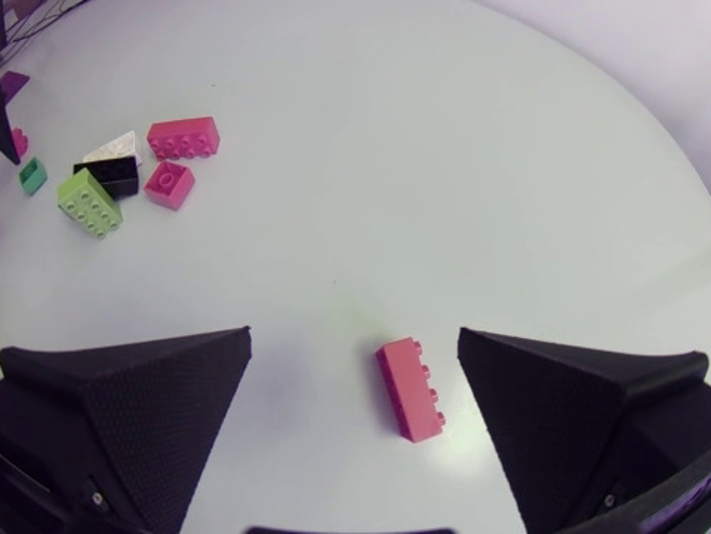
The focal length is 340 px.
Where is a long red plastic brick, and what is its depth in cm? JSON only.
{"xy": [408, 389], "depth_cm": 18.4}
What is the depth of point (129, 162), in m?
0.25
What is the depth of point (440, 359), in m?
0.22
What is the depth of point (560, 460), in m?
0.05
